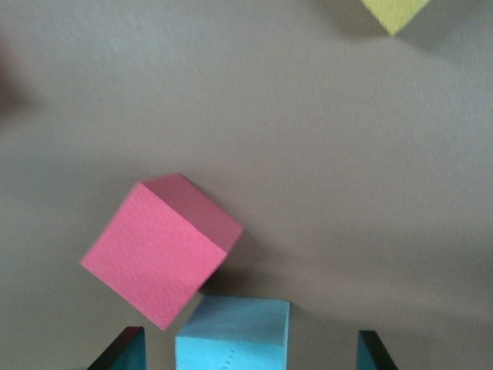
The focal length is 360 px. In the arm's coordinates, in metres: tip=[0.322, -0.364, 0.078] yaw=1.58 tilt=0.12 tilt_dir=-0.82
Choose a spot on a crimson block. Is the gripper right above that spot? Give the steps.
Crimson block: pixel (160, 250)
Spot straight below the gripper: (270, 280)
Error right in the picture ≈ -0.052 m
Error up in the picture ≈ 0.037 m
Picture right, in the arm's axes = (cos(yaw), sin(yaw)) = (cos(1.58), sin(1.58)) = (-0.009, 1.000)
Picture up, in the arm's axes = (-sin(yaw), cos(yaw)) = (-1.000, -0.009)
Move = error right * picture right + error up * picture up = -0.052 * (-0.009, 1.000) + 0.037 * (-1.000, -0.009) = (-0.037, -0.052) m
Target = tip + move = (0.322, -0.364) + (-0.037, -0.052) = (0.285, -0.416) m
Distance to move = sqrt((-0.037)^2 + (-0.052)^2) = 0.064 m
Lined up (within 0.02 m)? 0.064 >= 0.02, so no
